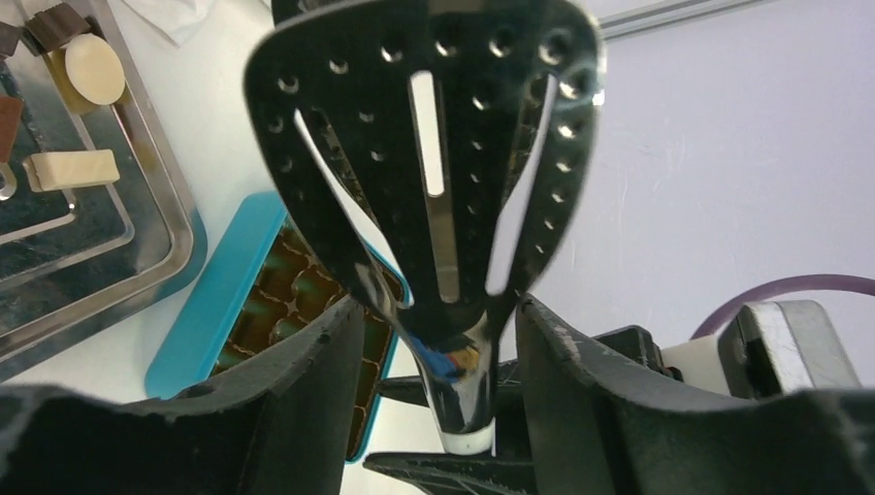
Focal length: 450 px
[request] sideways offset the slotted steel spatula vs gripper
Measure in cm. Number only. Use signs: + is right.
[reply] -1.6
[request] Advance the TCP 10 cm along its approach direction: would it remain short of the chocolate at column 56, row 25?
[reply] yes
[request] By how much should the gripper move forward to bring its tips level with the tray at column 101, row 244 in cm? Number only.
[reply] 9.7
[request] Sideways adjustment for the chocolate at column 56, row 25 in cm? Number only. Positive means right.
[reply] -21.5
[request] Need the left-right offset of the tray at column 101, row 244 wrt the fingertips. Measure in cm. Number only. Positive means right.
[reply] -21.1
[request] Find the distance between the slotted steel spatula and the camera. Measure in cm. Number only.
[reply] 7.2
